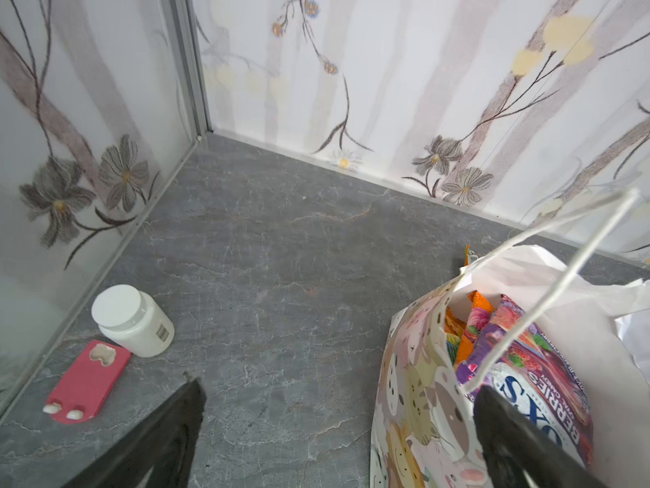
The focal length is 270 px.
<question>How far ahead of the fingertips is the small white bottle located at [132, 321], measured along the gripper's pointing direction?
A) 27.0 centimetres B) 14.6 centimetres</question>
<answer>B</answer>
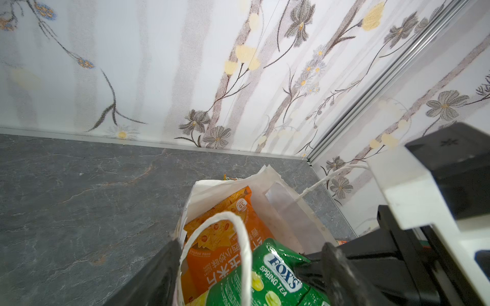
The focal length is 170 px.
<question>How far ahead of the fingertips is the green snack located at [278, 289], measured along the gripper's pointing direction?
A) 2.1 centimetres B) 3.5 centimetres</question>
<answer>A</answer>
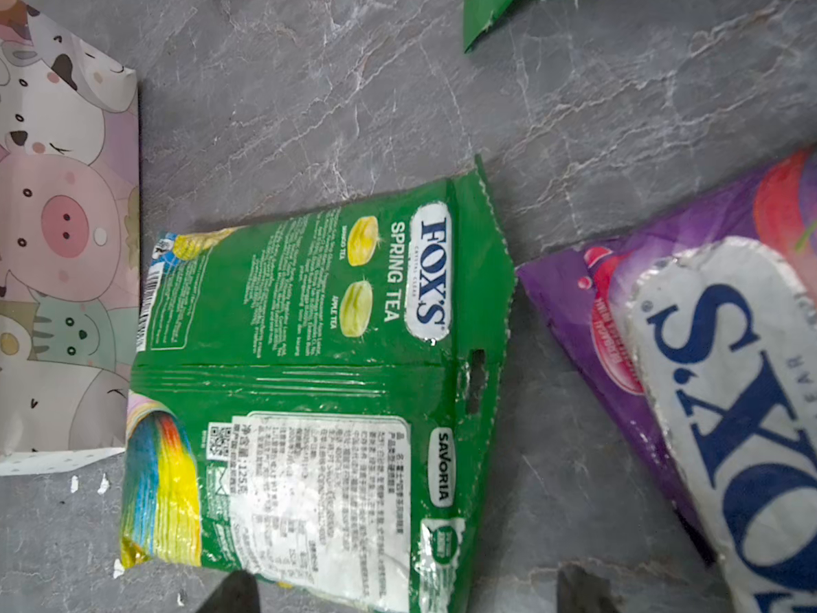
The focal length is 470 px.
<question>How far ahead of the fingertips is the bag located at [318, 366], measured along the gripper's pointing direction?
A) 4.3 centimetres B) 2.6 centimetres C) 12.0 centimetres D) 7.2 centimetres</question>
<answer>D</answer>
